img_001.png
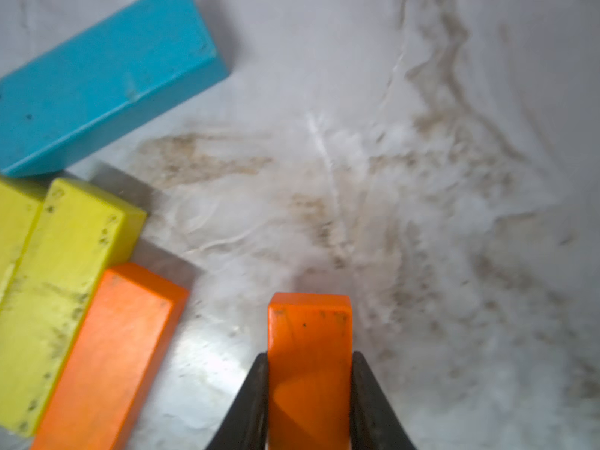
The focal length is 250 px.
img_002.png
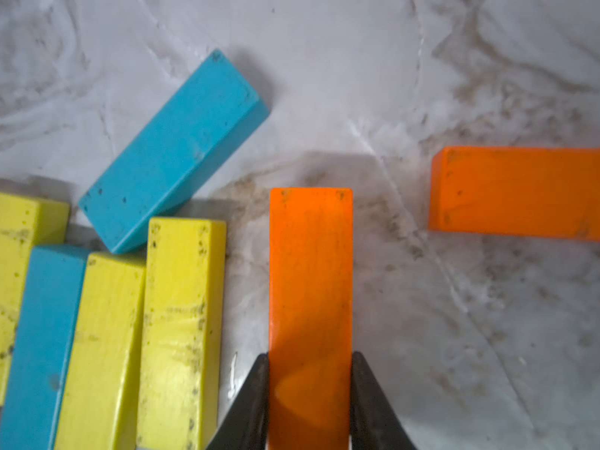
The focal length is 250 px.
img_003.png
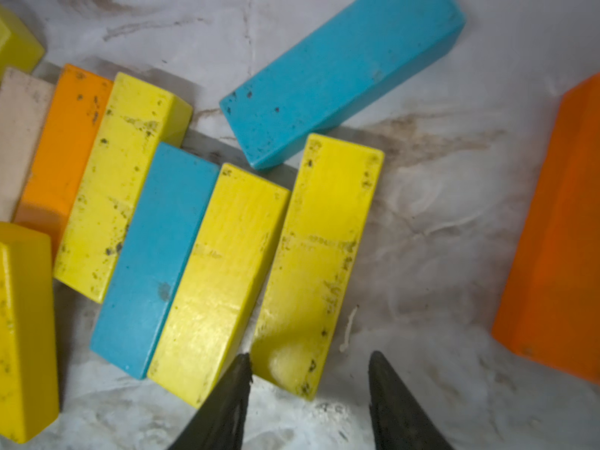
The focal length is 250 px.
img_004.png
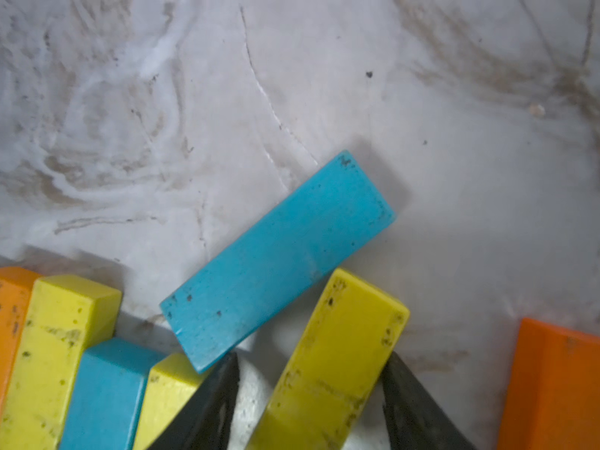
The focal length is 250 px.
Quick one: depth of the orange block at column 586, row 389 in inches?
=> 2.9 inches
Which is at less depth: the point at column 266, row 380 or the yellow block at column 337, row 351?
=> the yellow block at column 337, row 351
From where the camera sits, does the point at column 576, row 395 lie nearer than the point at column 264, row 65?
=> yep
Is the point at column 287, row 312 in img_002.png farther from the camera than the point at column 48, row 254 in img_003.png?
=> nope
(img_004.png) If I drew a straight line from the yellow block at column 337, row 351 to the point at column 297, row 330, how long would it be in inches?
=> 1.0 inches
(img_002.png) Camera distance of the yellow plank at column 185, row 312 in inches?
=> 4.2 inches
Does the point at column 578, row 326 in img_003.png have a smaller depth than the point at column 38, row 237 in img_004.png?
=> yep
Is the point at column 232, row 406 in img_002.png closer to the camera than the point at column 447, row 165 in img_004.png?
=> yep
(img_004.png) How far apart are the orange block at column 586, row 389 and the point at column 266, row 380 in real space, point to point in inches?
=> 4.2 inches
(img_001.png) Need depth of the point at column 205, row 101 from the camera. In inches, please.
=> 4.2 inches
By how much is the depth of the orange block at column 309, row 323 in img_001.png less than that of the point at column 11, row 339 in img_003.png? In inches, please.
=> 1.0 inches
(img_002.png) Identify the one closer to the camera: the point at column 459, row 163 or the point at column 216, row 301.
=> the point at column 459, row 163
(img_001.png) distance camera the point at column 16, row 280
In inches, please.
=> 3.9 inches
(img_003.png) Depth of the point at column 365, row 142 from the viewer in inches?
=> 4.1 inches
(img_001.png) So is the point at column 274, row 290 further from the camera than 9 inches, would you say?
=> nope
